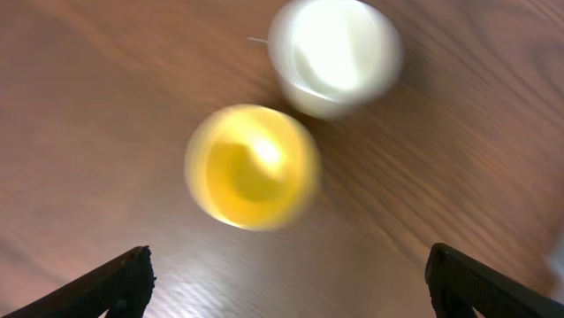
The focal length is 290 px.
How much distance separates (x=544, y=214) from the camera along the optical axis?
0.883 feet

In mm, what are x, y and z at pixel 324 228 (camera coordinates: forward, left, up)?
(262, -39, -64)

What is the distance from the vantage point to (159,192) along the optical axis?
26.2 cm

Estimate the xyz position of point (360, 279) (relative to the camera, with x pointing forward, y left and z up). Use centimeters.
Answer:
(25.7, -7.1, -10.8)

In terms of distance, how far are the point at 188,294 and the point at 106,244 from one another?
8.6cm

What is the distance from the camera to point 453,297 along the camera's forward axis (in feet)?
0.248

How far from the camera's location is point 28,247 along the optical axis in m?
0.253

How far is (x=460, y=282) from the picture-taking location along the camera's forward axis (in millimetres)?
72

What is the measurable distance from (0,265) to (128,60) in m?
0.212

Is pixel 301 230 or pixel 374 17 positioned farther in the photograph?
pixel 301 230

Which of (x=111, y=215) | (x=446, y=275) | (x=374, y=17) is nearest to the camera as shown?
(x=446, y=275)

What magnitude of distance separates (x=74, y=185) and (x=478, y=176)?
378mm

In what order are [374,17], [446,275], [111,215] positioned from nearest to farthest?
[446,275] < [374,17] < [111,215]

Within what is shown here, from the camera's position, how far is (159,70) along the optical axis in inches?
10.88

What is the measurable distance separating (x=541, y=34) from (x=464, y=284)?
35.4 cm

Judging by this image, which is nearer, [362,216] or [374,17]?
[374,17]

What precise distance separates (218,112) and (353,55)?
133 mm

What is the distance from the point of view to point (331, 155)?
27.0 cm

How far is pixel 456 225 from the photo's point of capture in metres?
0.265

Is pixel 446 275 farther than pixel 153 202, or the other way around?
pixel 153 202

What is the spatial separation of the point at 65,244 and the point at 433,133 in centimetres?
35.4

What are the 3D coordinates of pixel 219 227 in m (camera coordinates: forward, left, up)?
(0.259, 0.056, -0.061)

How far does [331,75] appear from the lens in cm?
20.4
